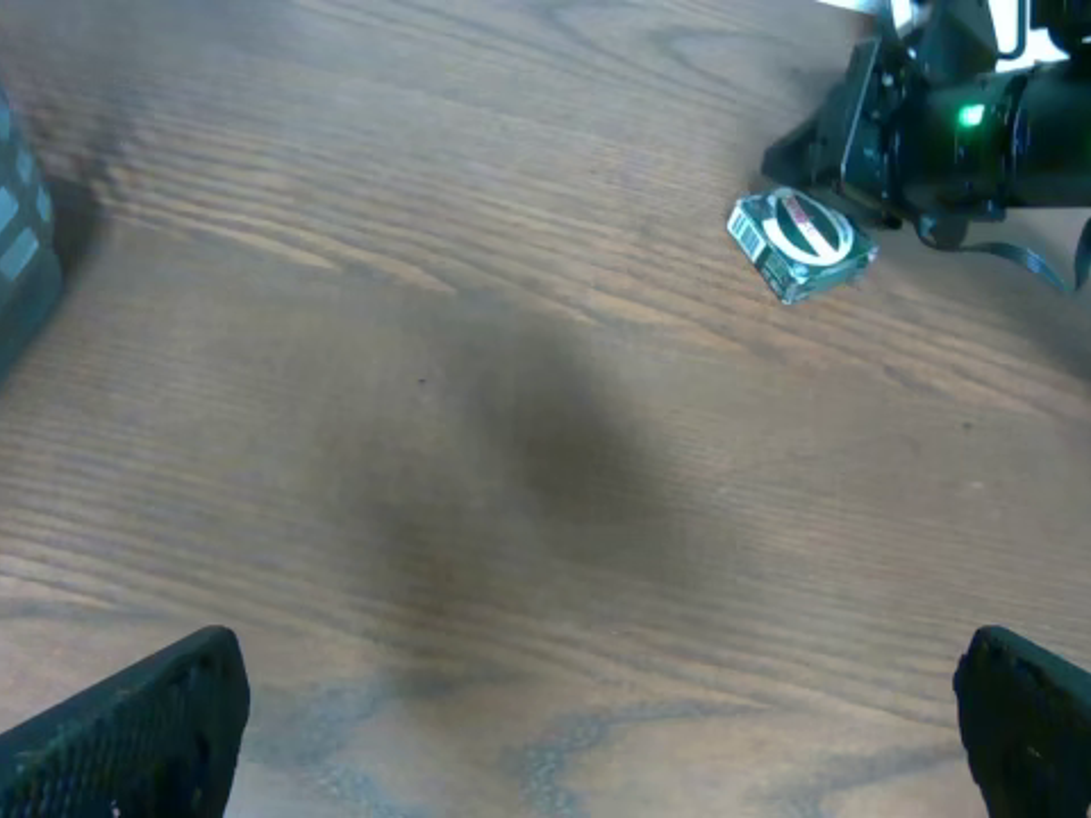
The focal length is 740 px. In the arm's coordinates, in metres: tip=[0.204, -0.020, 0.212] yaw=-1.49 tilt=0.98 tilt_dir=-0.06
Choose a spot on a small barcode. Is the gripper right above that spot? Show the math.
Small barcode: at (744, 230)
Spot straight below the gripper: (476, 767)
Error right in the image ≈ 0.129 m
Error up in the image ≈ 0.282 m
Image right, in the arm's axes = (cos(yaw), sin(yaw)) = (cos(-1.49), sin(-1.49)) = (0.081, -0.997)
Image up, in the arm's axes = (-sin(yaw), cos(yaw)) = (0.997, 0.081)
Move = error right * image right + error up * image up = 0.129 * (0.081, -0.997) + 0.282 * (0.997, 0.081) = (0.292, -0.106) m
Goal = tip + move = (0.204, -0.020) + (0.292, -0.106) = (0.496, -0.126) m
Distance to move = sqrt(0.292^2 + (-0.106)^2) = 0.311 m
Lined up (within 0.02 m)? 0.311 >= 0.02, so no
